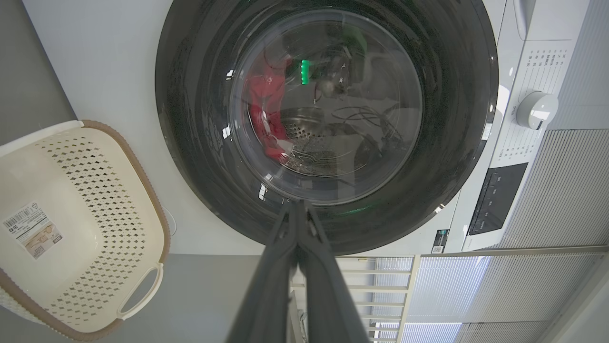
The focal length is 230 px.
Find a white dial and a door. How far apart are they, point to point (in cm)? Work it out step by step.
White dial: at (536, 109), depth ≈ 29.7 cm
Door: at (190, 119), depth ≈ 32.0 cm
Gap across the image ≈ 46.7 cm
Depth gap = 32.0 - 29.7 = 2.3 cm
Total distance = sqrt(gap across the image^2 + depth gap^2) = sqrt(46.7^2 + 2.3^2) = 46.8 cm
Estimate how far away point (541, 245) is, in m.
1.303
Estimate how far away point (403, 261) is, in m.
1.338
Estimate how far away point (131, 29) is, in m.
0.301
